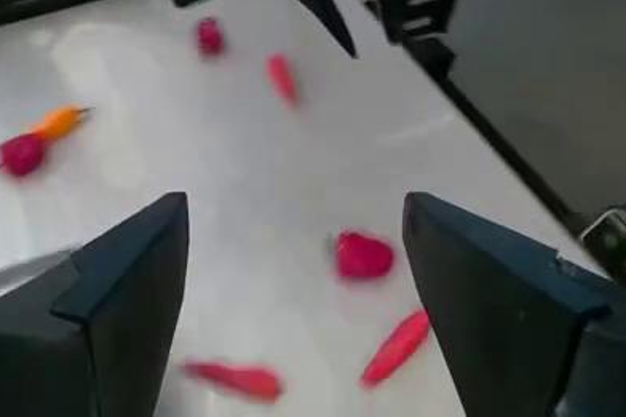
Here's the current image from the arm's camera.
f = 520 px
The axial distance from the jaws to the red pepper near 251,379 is 12 centimeters.
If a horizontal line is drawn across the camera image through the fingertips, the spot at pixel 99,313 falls below it.
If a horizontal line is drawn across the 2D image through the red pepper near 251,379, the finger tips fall above it.
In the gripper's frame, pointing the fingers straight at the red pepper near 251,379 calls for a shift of 1 centimeter to the left and 17 centimeters down.
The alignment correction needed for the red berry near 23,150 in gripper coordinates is 18 centimeters to the left and 8 centimeters down.
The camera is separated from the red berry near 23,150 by 38 centimeters.
